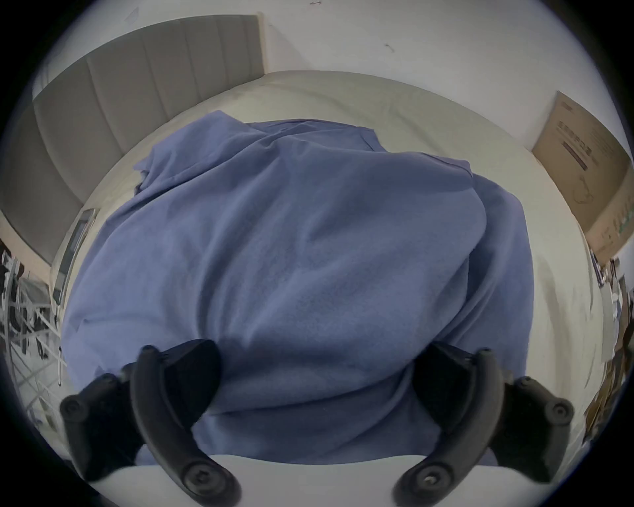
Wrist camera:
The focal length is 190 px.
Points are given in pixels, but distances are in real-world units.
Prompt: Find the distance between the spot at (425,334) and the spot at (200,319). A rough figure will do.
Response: Around 12 centimetres, point to point.

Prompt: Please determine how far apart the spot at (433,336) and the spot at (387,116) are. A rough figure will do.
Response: Around 31 centimetres.

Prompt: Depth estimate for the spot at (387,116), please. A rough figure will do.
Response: Looks like 23 centimetres.

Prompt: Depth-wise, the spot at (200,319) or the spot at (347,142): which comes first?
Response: The nearer one is the spot at (200,319).

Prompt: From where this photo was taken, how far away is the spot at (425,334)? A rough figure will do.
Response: Close to 8 centimetres.

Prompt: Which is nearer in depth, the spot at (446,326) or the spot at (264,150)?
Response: Pretty sure it's the spot at (446,326).

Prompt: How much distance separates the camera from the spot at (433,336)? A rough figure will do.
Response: 8 centimetres from the camera.

